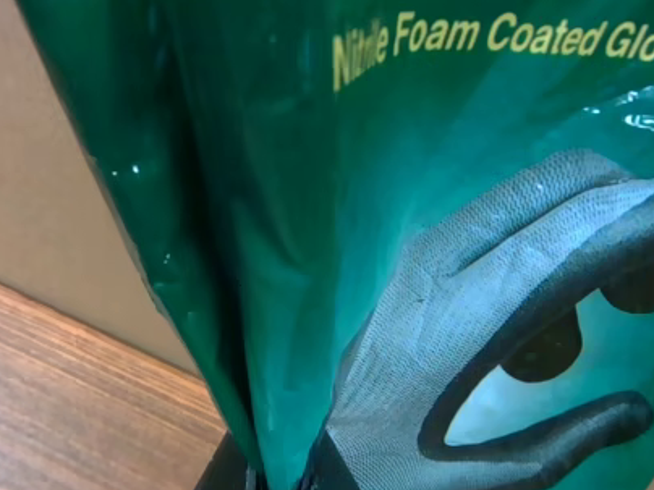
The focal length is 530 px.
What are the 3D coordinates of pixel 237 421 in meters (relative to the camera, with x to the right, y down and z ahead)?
(-0.012, 0.023, 0.067)

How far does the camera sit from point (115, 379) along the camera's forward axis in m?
0.29

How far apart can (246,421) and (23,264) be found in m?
0.28

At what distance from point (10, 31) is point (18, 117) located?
0.04 metres

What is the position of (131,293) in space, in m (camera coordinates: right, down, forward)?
(-0.105, 0.026, 0.274)

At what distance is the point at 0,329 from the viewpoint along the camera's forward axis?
0.938 feet

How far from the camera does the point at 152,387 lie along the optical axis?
29.0 cm

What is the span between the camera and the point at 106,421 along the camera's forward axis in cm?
26.8

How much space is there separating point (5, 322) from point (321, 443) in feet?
0.93

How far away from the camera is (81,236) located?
25.8 cm

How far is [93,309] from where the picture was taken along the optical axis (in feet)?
0.96

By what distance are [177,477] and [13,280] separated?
15.4 centimetres

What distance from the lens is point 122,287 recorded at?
0.27 meters

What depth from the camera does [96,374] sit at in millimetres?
285

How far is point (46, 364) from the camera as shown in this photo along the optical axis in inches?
11.00

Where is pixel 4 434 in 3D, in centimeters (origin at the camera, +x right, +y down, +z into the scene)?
(-16.2, 9.5, 24.7)
